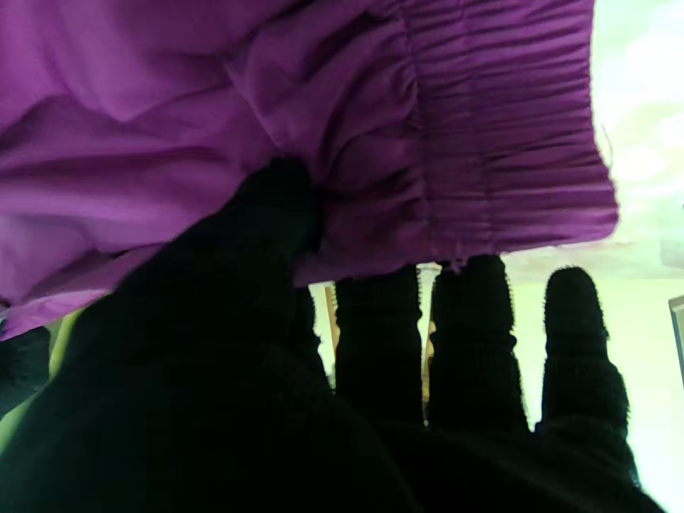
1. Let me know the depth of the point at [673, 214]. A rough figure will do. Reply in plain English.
The depth of the point at [673, 214] is 21 centimetres.
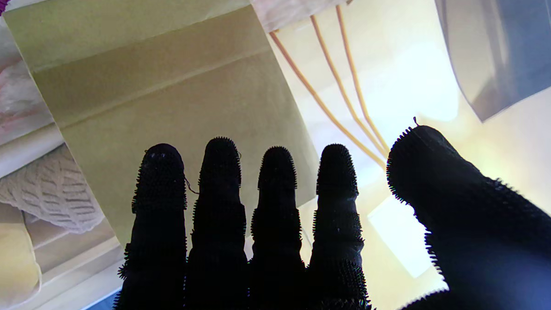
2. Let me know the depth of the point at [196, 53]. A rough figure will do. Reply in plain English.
The depth of the point at [196, 53] is 25 centimetres.
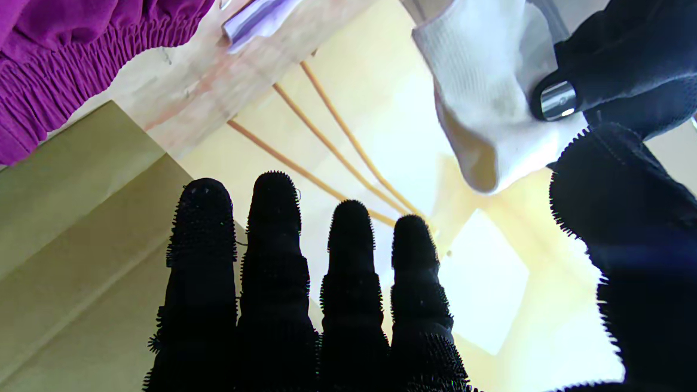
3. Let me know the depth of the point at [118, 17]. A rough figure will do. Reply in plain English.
The depth of the point at [118, 17] is 17 centimetres.
